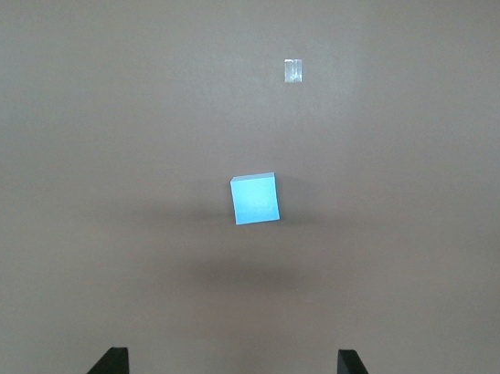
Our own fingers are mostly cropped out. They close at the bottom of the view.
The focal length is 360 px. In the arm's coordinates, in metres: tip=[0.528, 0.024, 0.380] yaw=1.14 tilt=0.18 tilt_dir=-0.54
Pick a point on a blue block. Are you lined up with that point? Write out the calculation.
Blue block: at (252, 191)
Where the gripper would land: (253, 205)
Gap right in the image ≈ 0.000 m
Gap up in the image ≈ 0.020 m
Image right, in the arm's axes = (cos(yaw), sin(yaw)) = (cos(1.14), sin(1.14)) = (0.418, 0.909)
Image up, in the arm's axes = (-sin(yaw), cos(yaw)) = (-0.909, 0.418)
Move = gap right × image right + gap up × image up = 0.000 × (0.418, 0.909) + 0.020 × (-0.909, 0.418) = (-0.018, 0.008) m
New position = tip + move = (0.528, 0.024) + (-0.018, 0.008) = (0.510, 0.032) m
Distance to move = √((-0.018)² + 0.008²) = 0.01970 m
Lined up (within 0.02 m)? 0.01970 < 0.02, so yes
